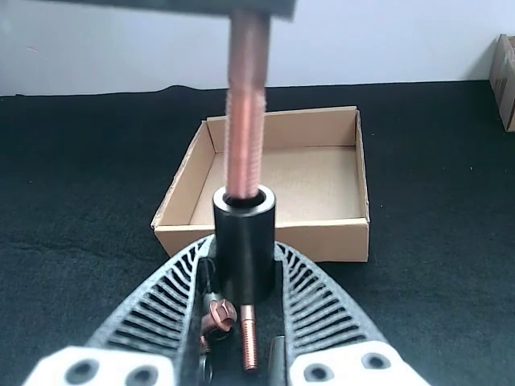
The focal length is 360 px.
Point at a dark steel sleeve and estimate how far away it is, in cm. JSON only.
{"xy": [244, 221], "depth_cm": 10.3}
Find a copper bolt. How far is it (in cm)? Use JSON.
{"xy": [249, 365], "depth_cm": 22.8}
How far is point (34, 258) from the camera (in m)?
0.340
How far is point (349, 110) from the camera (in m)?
0.341
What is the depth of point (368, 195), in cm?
32.2
